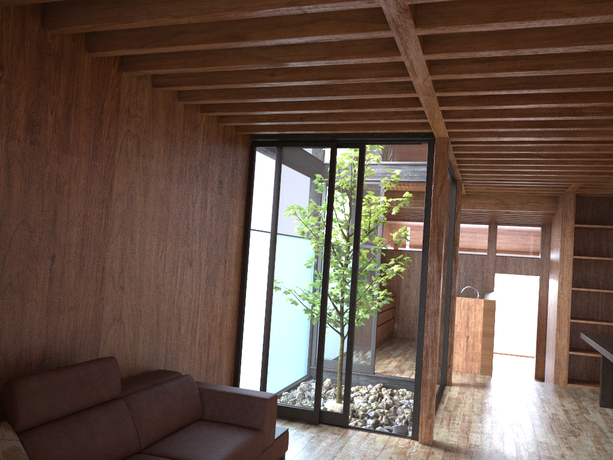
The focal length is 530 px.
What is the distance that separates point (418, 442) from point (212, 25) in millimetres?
3190

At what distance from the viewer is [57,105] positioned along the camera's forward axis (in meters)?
2.53

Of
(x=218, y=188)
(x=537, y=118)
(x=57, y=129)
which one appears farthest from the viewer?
(x=218, y=188)

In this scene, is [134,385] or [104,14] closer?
[104,14]

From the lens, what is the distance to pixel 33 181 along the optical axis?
242 cm

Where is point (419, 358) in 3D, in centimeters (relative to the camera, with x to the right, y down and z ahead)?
(80, 95, 403)

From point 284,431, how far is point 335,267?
4.51ft

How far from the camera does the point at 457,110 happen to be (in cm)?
349

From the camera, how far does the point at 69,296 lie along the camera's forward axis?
2.67 meters

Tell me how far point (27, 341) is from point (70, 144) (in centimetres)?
96

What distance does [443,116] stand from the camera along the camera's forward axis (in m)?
3.51

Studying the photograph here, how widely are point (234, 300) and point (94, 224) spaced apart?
1793mm

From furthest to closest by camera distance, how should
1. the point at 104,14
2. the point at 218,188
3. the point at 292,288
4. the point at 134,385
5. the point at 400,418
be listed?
the point at 400,418 → the point at 292,288 → the point at 218,188 → the point at 134,385 → the point at 104,14

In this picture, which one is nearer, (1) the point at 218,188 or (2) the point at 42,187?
(2) the point at 42,187

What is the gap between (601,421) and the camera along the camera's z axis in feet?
15.9

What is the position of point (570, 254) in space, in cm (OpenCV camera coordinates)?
(305, 25, 636)

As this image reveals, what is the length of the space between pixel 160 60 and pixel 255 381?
2.68 meters

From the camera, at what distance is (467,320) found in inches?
264

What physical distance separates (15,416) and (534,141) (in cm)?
373

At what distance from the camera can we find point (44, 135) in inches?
97.3

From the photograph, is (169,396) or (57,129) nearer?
(57,129)

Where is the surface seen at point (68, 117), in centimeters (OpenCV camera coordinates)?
(-121, -57, 260)

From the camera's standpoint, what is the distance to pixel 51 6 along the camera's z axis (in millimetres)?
2431
